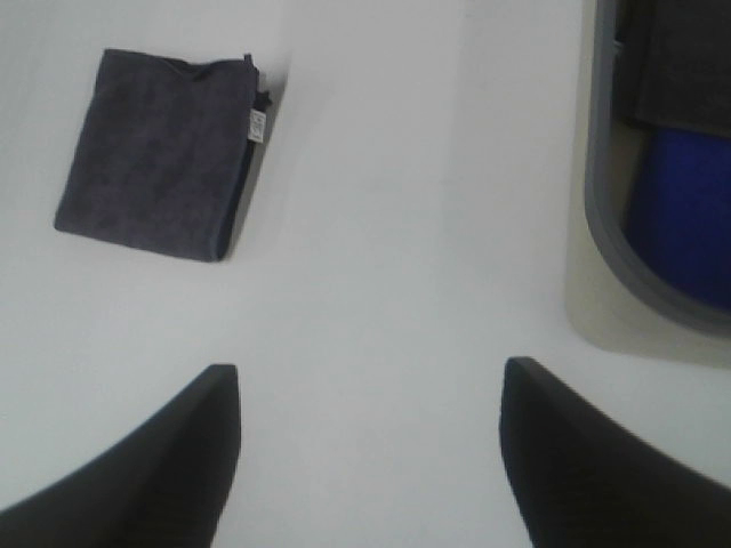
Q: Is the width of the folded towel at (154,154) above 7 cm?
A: yes
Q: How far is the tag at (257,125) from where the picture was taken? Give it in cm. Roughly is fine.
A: ~47 cm
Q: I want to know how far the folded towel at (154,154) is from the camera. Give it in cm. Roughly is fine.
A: ~48 cm
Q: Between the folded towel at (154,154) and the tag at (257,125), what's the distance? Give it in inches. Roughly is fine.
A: ~4 in
